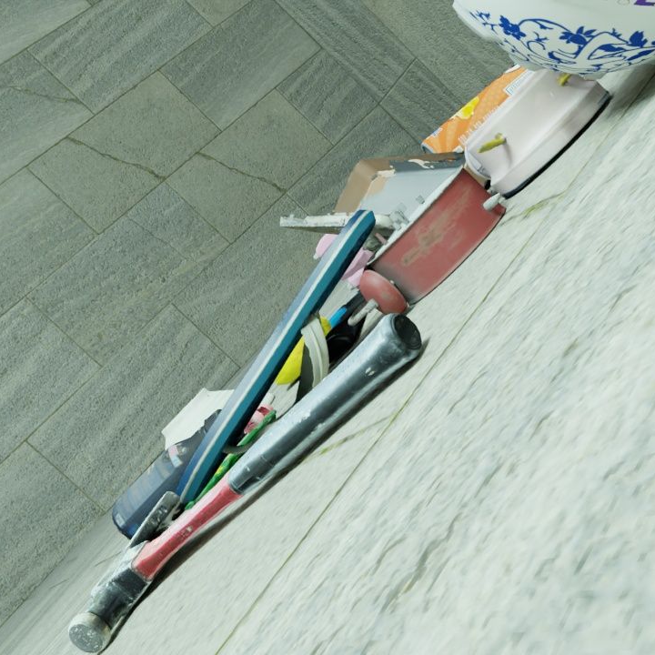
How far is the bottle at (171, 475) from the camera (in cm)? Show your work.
Endpoints: (219, 412), (113, 522)
Actual span ≈ 15.6 cm
Span in the image = √((219 − 113)² + (522 − 412)²) = 153 px
Focal length ≈ 830 px
Depth = focal length × actual span ÷ span in the image = 830 × 15.6 ÷ 153 = 84.6 cm
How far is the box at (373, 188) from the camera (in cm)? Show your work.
Endpoints: (279, 224), (464, 155)
Actual span ≈ 19.8 cm
Span in the image = √((464 − 279)² + (224 − 155)²) = 197 px
Depth = focal length × actual span ÷ span in the image = 830 × 19.8 ÷ 197 = 83.4 cm
